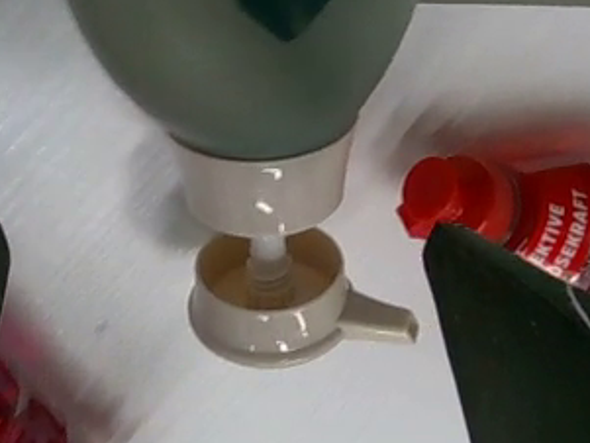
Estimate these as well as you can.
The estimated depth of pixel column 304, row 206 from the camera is 18.0 cm.
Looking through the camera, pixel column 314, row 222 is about 18.5 cm away.
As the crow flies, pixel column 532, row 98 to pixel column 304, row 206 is 13.3 cm.
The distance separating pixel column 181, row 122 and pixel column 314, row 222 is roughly 4.5 cm.
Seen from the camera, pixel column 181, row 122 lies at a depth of 15.7 cm.
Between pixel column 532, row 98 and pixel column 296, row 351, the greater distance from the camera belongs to pixel column 532, row 98.
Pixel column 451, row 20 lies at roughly 24.1 cm from the camera.
